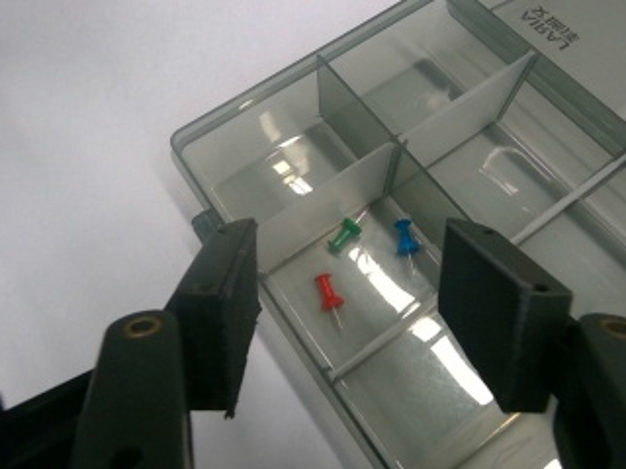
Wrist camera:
From where this photo was taken, how far away is the surface at [355, 298]? (Unit: centimeters) A rough figure will do. Return JSON.
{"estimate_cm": 17}
Guess how far the surface at [69, 362] is from the lens. (Unit: centimeters) A rough figure will do. Return JSON.
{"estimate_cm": 16}
In this picture, how far from the camera is the surface at [298, 266]? (Unit: centimeters) A rough figure will do. Return JSON.
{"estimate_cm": 17}
